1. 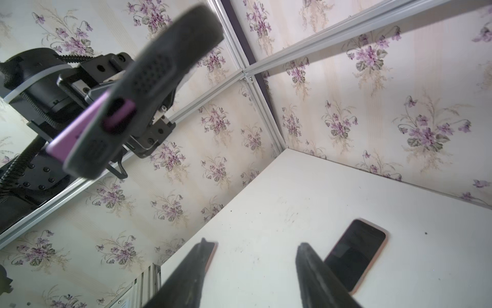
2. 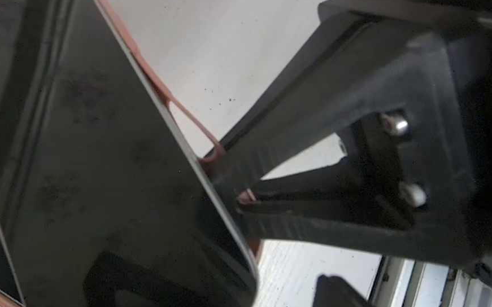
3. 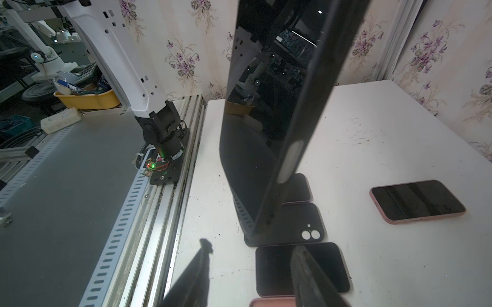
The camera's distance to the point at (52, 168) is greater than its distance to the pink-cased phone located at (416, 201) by 18.8 cm.
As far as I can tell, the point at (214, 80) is 72.7 cm from the camera.
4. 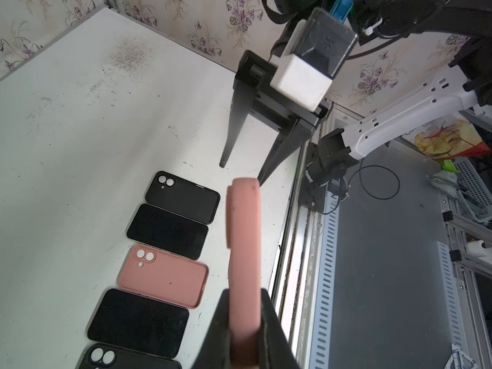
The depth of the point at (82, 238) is 38.2 cm.
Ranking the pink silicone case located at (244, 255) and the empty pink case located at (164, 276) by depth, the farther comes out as the empty pink case.
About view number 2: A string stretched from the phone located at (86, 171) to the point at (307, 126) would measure 6.9 cm.
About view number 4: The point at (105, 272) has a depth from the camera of 37.2 cm.
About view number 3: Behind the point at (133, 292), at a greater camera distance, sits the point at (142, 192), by 13.1 cm.
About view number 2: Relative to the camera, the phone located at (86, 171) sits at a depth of 11.8 cm.
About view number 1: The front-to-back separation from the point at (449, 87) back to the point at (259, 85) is 44.6 cm.
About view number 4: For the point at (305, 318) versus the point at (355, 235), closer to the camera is the point at (305, 318).
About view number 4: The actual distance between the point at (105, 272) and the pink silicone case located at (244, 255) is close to 40.9 cm.
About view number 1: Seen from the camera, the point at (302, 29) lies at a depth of 50.2 cm.
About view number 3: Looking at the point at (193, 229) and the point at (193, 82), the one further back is the point at (193, 82).
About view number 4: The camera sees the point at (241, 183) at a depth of 7.7 cm.
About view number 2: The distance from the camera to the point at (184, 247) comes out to 11.7 cm.
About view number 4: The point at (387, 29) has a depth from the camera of 20.5 cm.
